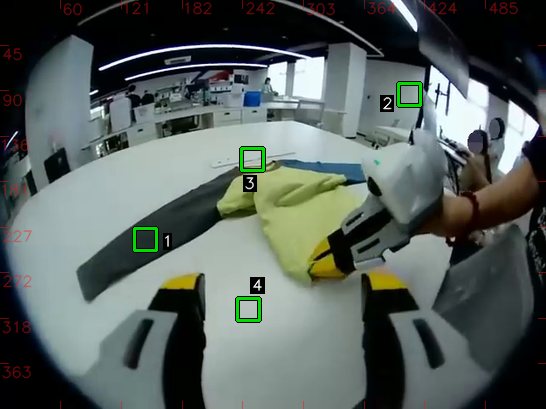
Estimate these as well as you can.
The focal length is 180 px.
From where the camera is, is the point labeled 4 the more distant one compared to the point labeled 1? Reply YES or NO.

NO

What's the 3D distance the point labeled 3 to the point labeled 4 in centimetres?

45.4 cm

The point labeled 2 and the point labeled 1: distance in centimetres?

539.4 cm

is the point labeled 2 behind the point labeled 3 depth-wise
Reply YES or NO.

YES

